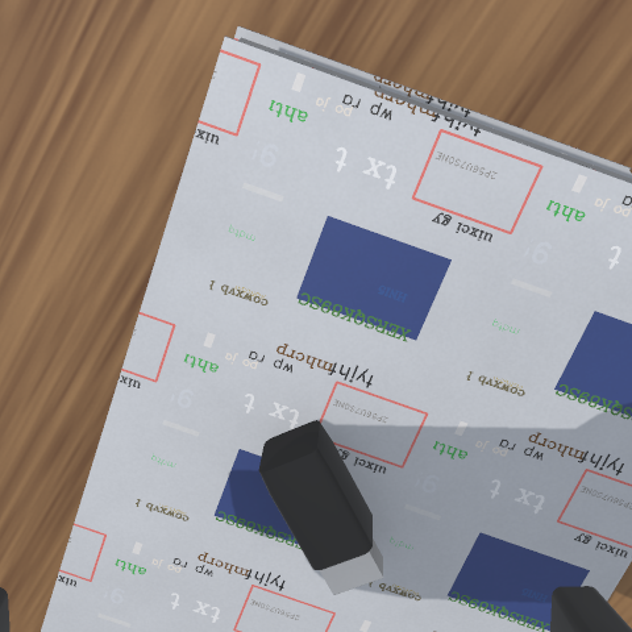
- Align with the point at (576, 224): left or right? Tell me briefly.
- Should be right.
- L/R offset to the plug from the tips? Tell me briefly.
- From here, 1cm to the right.
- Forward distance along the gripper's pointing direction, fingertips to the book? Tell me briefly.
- That'd be 6cm.
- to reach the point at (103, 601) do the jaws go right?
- no
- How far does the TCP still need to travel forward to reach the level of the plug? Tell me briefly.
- 5cm ahead.
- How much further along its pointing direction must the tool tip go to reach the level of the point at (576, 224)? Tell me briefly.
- Roughly 5cm.
